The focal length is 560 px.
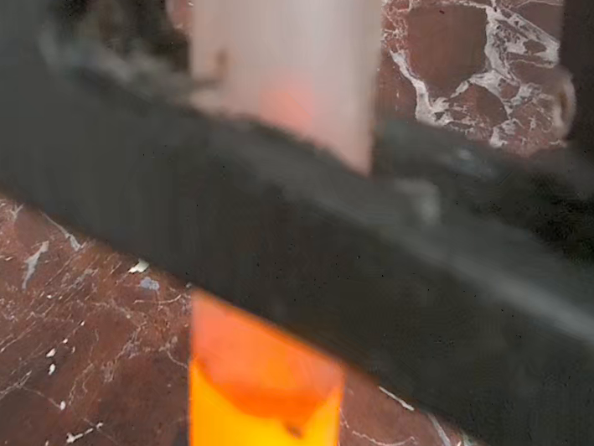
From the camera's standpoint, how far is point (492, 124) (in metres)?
0.33

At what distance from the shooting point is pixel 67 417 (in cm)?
22.6

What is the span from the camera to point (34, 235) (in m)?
0.26

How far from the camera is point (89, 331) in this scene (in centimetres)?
24.2

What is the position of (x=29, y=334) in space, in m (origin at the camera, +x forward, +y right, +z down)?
(0.237, -0.112, 0.042)

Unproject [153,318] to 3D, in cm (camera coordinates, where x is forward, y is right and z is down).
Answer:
(24.9, -6.3, 3.7)

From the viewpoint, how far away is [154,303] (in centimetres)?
25.1

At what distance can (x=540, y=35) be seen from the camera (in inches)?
14.69

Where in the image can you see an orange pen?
(260, 420)

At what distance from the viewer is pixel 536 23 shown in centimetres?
37.9

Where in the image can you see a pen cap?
(287,44)

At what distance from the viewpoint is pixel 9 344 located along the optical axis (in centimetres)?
23.4
